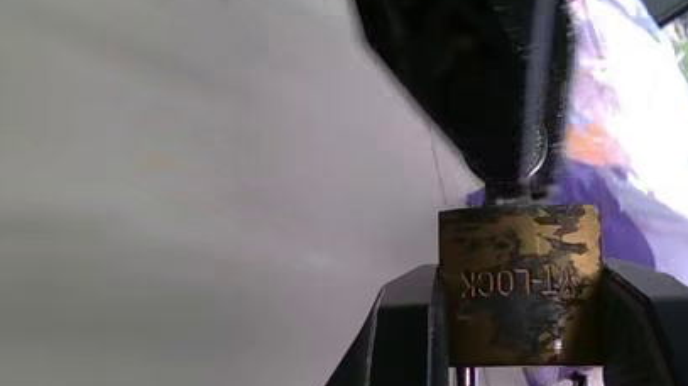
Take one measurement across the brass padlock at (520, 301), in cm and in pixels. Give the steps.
Actual size ≈ 2.3 cm
Edges: (520, 202), (520, 364)
Size in the image = 364 − 202 = 162 px
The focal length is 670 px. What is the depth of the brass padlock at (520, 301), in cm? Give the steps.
Depth = focal length × actual size ÷ size in the image = 670 × 2.3 ÷ 162 = 9.5 cm
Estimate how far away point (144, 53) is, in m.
0.26
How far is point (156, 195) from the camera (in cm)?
23.1
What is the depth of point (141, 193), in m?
0.23
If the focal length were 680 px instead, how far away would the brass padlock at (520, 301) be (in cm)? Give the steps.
Depth = focal length × actual size ÷ size in the image = 680 × 2.3 ÷ 162 = 9.7 cm
